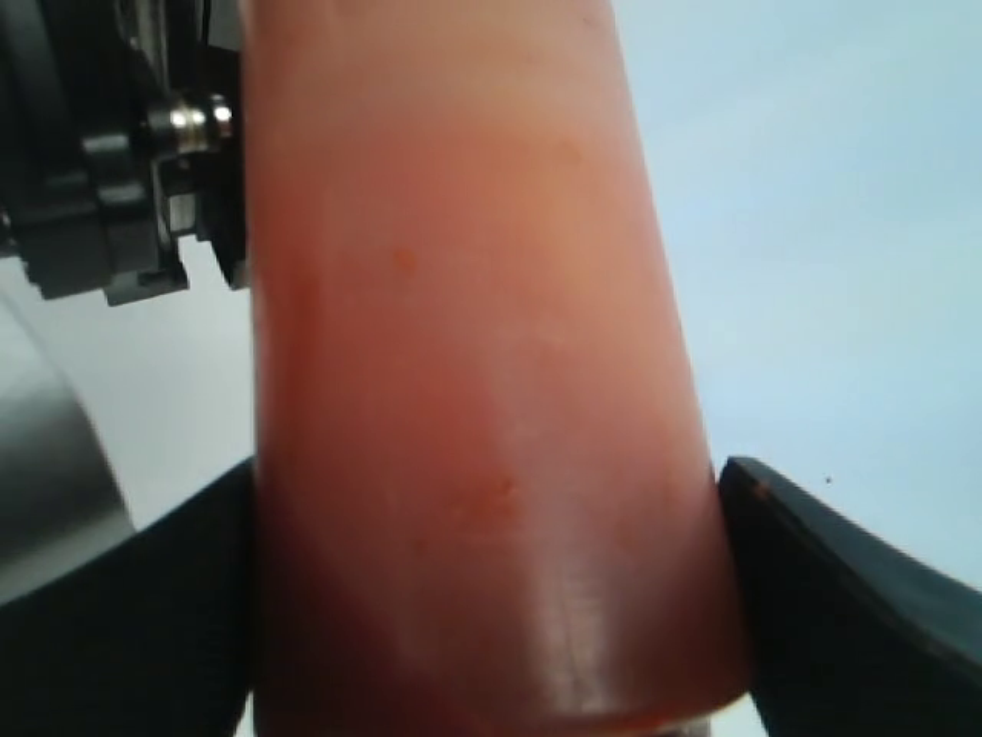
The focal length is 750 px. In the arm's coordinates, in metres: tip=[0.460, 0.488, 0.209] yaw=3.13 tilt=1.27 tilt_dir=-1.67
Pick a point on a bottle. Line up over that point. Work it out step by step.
Bottle: pixel (462, 353)
Going straight down, the gripper lands at: (500, 550)
Gap right in the image ≈ -0.018 m
Gap up in the image ≈ -0.003 m
Image right, in the arm's axes = (cos(yaw), sin(yaw)) = (cos(3.13), sin(3.13)) = (-1.000, 0.012)
Image up, in the arm's axes = (-sin(yaw), cos(yaw)) = (-0.012, -1.000)
Move = gap right * image right + gap up * image up = -0.018 * (-1.000, 0.012) + (-0.003) * (-0.012, -1.000) = (0.018, 0.003) m
Target = tip + move = (0.460, 0.488) + (0.018, 0.003) = (0.478, 0.491) m
Length of the move = sqrt(0.018^2 + 0.003^2) = 0.018 m
Lined up before moving (within 0.02 m)? 0.018 < 0.02, so yes
